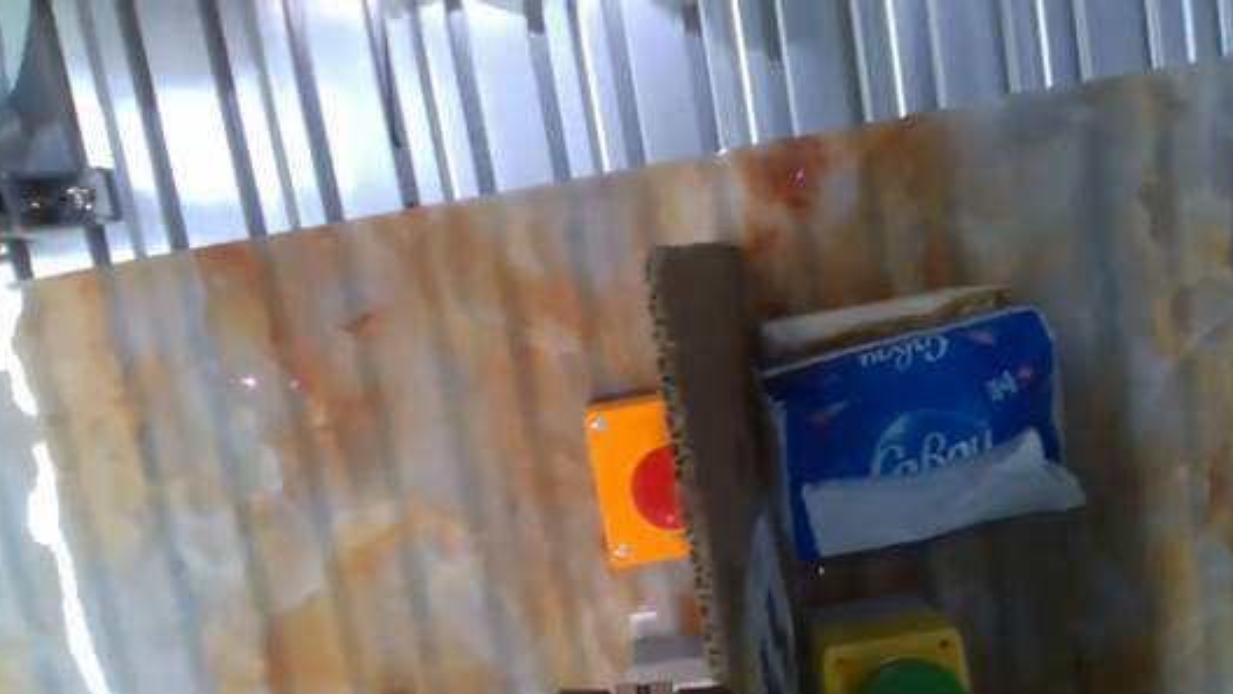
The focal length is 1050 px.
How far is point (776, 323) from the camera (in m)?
0.562
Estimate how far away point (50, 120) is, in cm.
53.3
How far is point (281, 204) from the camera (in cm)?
54.6
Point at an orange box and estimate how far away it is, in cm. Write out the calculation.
Location: (643, 536)
Edges: (622, 401), (649, 562)
Size in pixels = √((649 - 622)² + (562 - 401)²) = 163 px
Physical size ≈ 8.0 cm
Depth = focal length · physical size / size in pixels = 1050 · 8.0 / 163 = 51.5 cm
